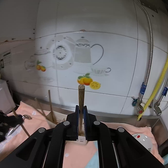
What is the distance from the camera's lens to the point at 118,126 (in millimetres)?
357

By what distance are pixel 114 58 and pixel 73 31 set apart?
0.19m

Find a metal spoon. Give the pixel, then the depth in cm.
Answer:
[26, 117], 38.4 cm

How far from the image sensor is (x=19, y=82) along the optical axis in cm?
43.9

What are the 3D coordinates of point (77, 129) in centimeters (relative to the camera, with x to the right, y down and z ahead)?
(-0.6, 4.5, 7.0)

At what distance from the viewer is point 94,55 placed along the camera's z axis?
11.14 inches

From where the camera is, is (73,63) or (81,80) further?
(81,80)

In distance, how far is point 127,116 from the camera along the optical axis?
13.69 inches

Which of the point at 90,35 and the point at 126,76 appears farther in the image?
the point at 126,76

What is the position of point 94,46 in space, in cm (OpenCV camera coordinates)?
(4.0, -13.9, 26.9)

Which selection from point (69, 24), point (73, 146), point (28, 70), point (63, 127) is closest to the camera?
point (63, 127)

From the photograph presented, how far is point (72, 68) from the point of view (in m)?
0.32

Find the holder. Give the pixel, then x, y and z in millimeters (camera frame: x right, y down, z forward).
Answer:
(81,139), at (-6, 229, 273)

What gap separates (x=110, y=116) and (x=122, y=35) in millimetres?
364

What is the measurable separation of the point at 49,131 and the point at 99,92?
0.29m

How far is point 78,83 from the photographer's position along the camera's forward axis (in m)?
0.34

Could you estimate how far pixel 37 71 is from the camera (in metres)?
0.37

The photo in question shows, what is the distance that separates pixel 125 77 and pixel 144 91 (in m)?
0.10

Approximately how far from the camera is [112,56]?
0.27 m
